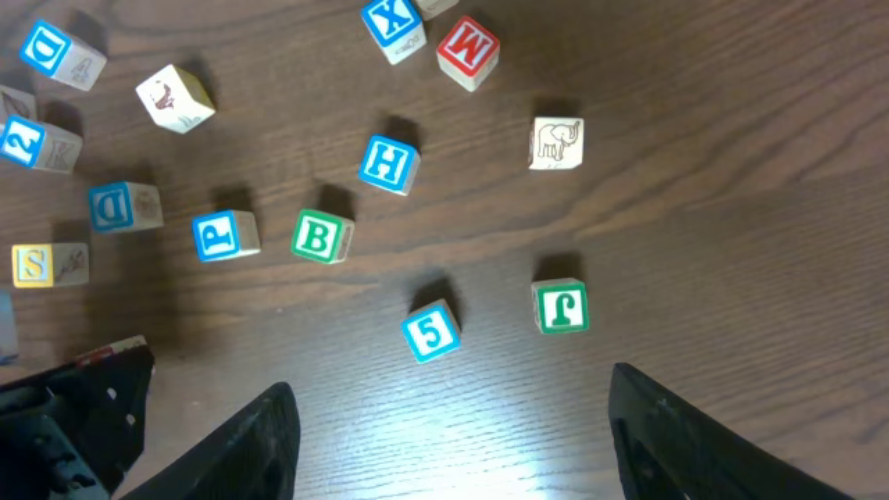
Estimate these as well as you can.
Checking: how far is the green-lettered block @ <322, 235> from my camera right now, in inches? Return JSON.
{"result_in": 11.6}
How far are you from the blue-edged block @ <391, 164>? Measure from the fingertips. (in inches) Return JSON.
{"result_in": 8.5}
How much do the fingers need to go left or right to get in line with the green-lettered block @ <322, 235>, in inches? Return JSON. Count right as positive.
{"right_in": -3.1}
